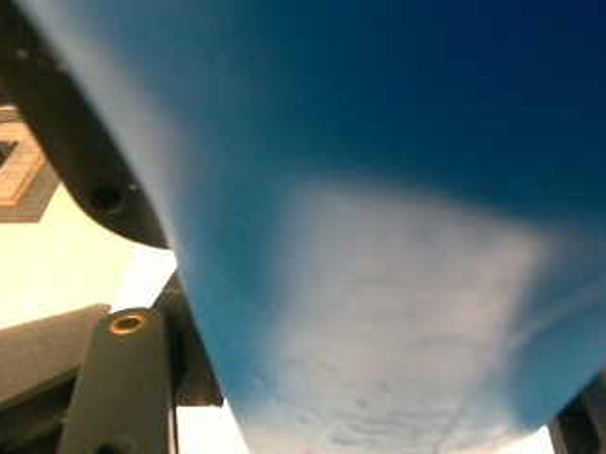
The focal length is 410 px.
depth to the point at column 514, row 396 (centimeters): 6.5
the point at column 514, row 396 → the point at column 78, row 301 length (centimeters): 129.0
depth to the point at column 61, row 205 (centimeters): 142.2
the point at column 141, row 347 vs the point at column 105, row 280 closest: point at column 141, row 347
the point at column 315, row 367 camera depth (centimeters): 6.3
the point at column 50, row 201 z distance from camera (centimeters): 143.8
